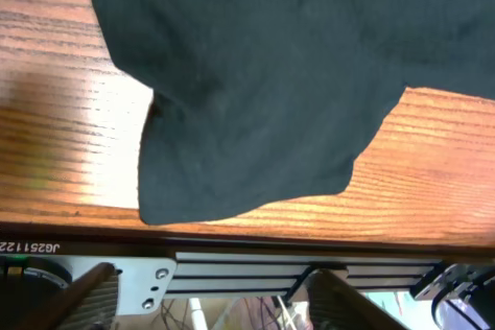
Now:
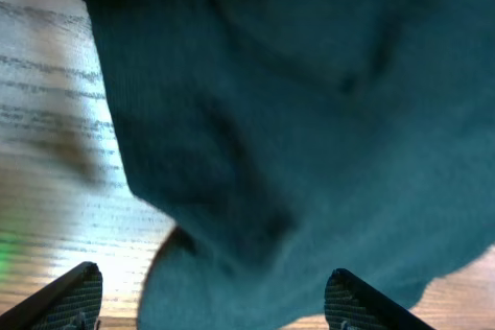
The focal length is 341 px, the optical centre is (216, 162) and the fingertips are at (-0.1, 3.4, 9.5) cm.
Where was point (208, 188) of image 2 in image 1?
[156, 54]
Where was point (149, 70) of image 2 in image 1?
out of view
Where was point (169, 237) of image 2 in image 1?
[148, 115]
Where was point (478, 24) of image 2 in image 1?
out of view
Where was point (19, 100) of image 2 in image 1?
[45, 13]
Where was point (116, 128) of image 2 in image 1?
[101, 28]
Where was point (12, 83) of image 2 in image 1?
[41, 1]
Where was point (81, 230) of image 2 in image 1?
[89, 114]
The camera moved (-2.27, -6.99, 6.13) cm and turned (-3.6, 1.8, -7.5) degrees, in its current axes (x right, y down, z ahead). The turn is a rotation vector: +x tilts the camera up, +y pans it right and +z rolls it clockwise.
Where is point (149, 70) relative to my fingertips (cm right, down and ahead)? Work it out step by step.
Same point in image 1: out of view, so can't triangulate
Depth by eye ≈ 8.0 cm
Right of the camera = (x − centre x) × depth / focal length = (149 − 216) × 8.0 / 341 = -1.6 cm
Down from the camera = (y − centre y) × depth / focal length = (70 − 162) × 8.0 / 341 = -2.2 cm
Offset = (right, down, depth) − fingertips = (-1.6, -2.2, 8.0) − (-0.1, 3.4, 9.5) = (-1.5, -5.6, -1.5) cm
Would closing now pinch that exact spot? no
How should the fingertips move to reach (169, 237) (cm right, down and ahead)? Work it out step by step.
Same point in image 1: (148, 115)
Lens distortion: small
Corrected for the turn = (148, 115) rotated by (3.6, -1.8, 7.5) degrees = (144, 83)
Disparity in y = 83 − 237 = -154 px
Pixels from centre = 83 − 162 = -79 px
Depth = (focal length × move down − pixels from centre × move ahead) / disparity = (341 × (-6.99) − (-79) × 6.13) / (-154) = (-2383.59 − (-484.27)) / (-154) = -1899.32 / (-154) = 12.3 cm
Right of the camera = (x − centre x) × depth / focal length = (169 − 216) × 12.3 / 341 = -1.7 cm
Down from the camera = (y − centre y) × depth / focal length = (237 − 162) × 12.3 / 341 = 2.7 cm
Offset = (right, down, depth) − fingertips = (-1.7, 2.7, 12.3) − (-0.1, 3.4, 9.5) = (-1.6, -0.7, 2.8) cm
Would closing now pinch that exact spot? no
